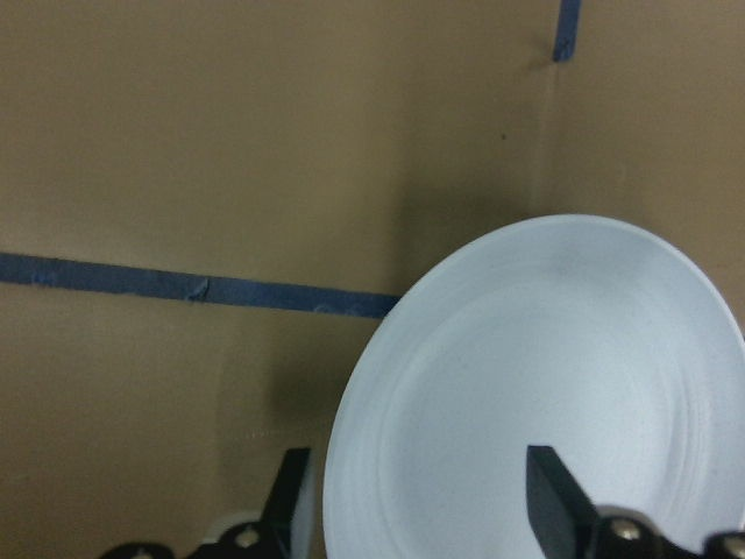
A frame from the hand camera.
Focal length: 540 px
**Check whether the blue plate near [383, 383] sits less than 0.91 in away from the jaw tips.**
no

